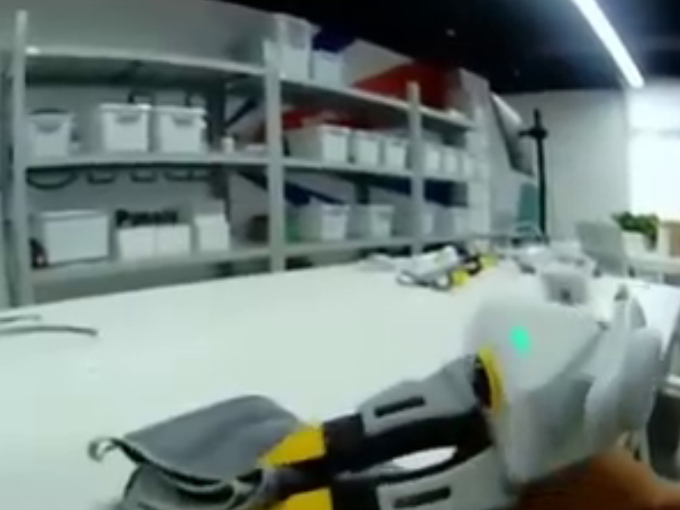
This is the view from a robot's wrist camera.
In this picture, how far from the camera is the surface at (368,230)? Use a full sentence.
The camera is separated from the surface at (368,230) by 3.70 m.
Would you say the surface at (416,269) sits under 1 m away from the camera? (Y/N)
N
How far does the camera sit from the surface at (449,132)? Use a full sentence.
Along the camera's viewing axis, the surface at (449,132) is 5.03 m out.
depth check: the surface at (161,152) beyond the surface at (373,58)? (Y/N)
N
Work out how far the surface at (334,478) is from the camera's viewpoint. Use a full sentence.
The surface at (334,478) appears at a camera distance of 0.23 m.
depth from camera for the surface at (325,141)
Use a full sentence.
From the viewpoint of this photo, the surface at (325,141) is 3.29 m away.
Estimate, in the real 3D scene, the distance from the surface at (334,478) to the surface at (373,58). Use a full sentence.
The Euclidean distance from the surface at (334,478) to the surface at (373,58) measures 4.84 m.
